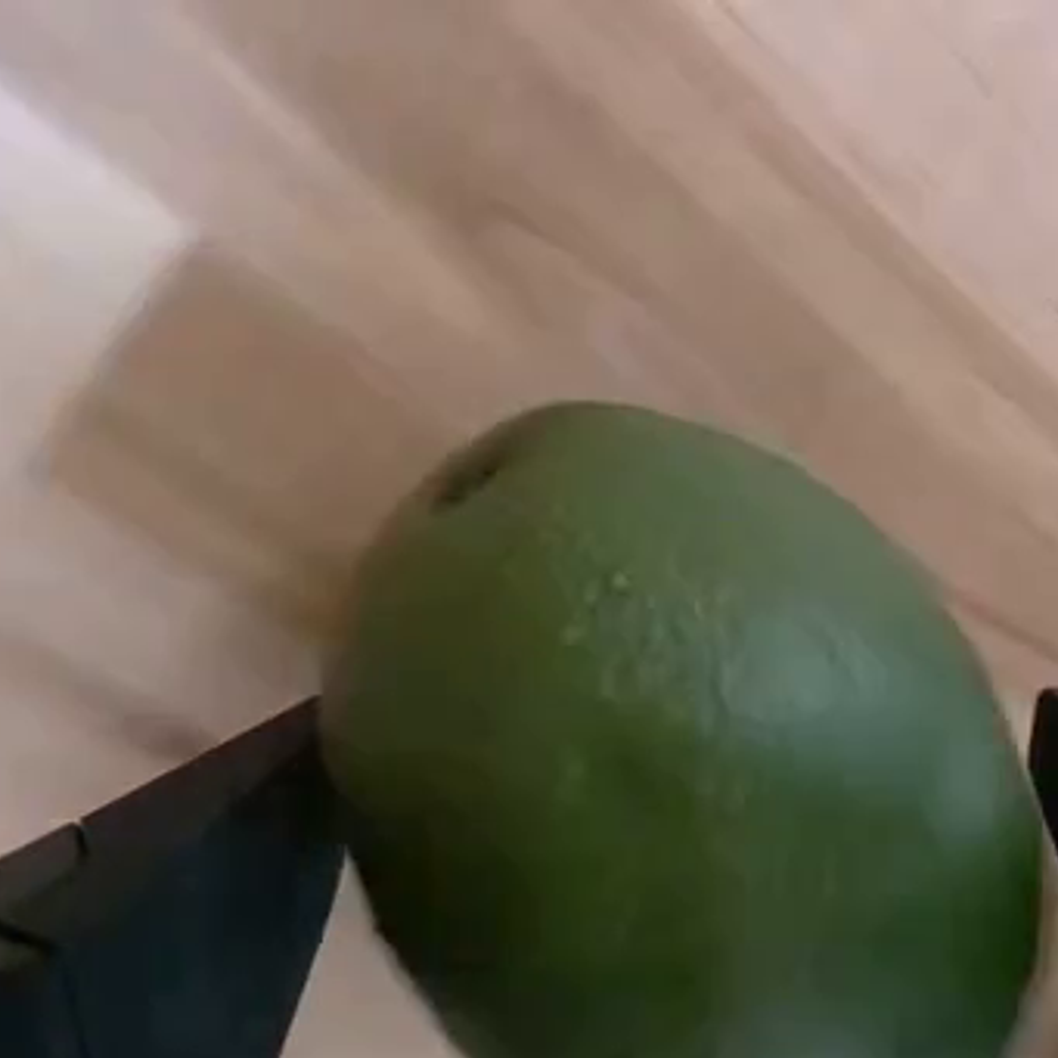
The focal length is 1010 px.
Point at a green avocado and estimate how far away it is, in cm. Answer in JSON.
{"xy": [674, 764], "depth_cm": 7.3}
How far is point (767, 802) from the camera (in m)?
0.074
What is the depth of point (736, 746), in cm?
7.4
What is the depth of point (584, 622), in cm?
7.6
